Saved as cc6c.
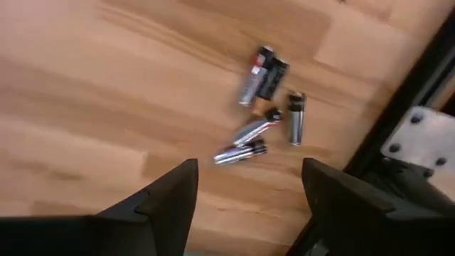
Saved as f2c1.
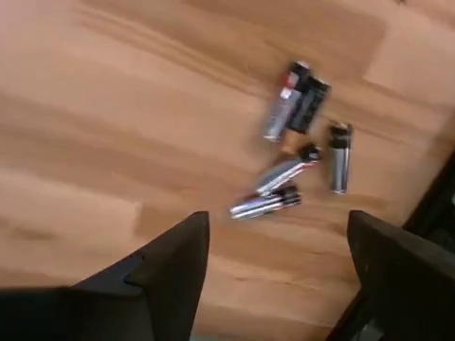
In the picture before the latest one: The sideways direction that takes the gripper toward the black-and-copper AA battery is right.
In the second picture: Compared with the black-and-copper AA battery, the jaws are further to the left in the image.
